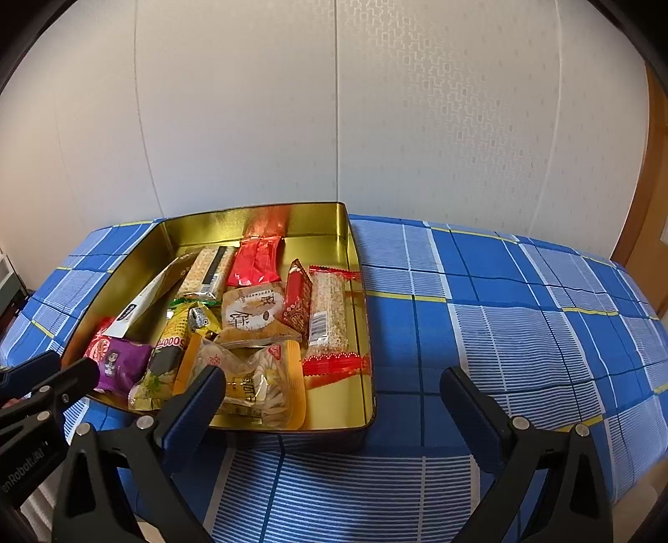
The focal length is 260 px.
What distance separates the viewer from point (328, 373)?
17.9cm

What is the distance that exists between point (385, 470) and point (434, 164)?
0.415 meters

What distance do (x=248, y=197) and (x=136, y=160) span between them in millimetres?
296

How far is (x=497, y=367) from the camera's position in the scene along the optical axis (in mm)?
181

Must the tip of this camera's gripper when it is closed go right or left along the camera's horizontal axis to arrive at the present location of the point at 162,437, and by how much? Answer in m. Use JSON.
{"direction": "left", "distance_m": 0.051}

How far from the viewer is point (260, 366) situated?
16.0 cm

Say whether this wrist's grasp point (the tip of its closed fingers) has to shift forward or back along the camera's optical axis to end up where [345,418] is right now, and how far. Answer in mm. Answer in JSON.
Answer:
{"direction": "forward", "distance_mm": 33}

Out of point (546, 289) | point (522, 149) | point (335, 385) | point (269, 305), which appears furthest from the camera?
point (522, 149)

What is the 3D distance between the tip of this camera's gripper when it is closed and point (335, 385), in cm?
6.2

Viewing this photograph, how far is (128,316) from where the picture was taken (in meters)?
0.197

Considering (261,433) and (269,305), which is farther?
(269,305)

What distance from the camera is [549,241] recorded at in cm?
39.6

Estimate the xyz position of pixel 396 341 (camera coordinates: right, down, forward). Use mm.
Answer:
(55, 42, 210)

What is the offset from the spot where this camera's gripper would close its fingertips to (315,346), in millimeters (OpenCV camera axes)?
(-13, 3, 53)

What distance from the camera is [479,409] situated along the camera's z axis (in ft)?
0.225

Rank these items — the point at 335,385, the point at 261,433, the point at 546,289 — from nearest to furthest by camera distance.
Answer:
the point at 261,433 → the point at 335,385 → the point at 546,289

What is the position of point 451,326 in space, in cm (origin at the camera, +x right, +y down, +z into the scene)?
(11.2, 3.2, 22.0)

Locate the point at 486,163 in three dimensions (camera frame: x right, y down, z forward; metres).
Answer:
(0.261, -0.218, 0.336)

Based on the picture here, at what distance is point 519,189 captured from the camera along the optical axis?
0.348 meters

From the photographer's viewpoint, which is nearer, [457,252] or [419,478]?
[419,478]

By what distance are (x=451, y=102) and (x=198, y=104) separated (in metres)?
0.423

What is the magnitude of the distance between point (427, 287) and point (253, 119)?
14.64 inches

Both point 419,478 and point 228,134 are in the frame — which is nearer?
point 419,478

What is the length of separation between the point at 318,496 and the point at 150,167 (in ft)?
1.978

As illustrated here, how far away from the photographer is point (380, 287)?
0.265 m

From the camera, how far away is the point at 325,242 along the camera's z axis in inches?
13.16

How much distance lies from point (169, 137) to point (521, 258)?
2.134 ft
